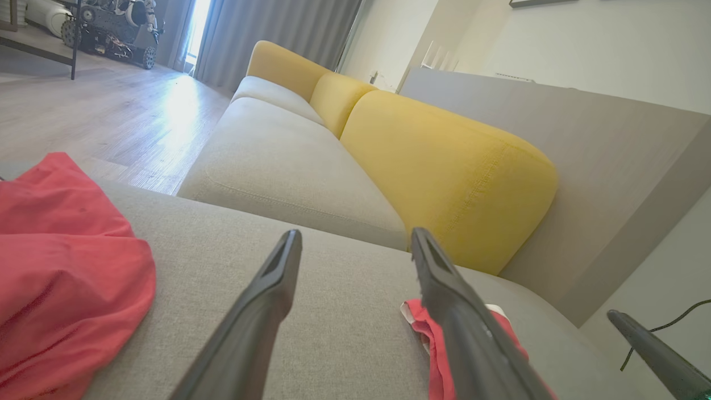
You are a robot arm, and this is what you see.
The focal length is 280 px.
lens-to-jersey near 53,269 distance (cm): 14.5
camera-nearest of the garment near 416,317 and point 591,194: garment near 416,317
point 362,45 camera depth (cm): 284.7
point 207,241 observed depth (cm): 32.1
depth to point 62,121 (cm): 112.6
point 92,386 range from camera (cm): 15.6
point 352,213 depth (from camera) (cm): 68.9
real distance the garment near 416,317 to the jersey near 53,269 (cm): 30.8
